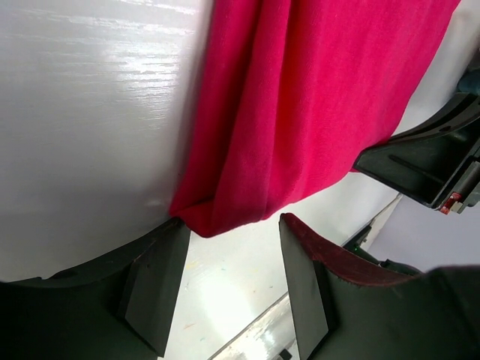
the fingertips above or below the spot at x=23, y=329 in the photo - Above.
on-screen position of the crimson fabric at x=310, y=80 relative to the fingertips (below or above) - Above.
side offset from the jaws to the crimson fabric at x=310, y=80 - 3.2 cm to the right.
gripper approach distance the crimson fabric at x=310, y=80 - 1.9 cm.
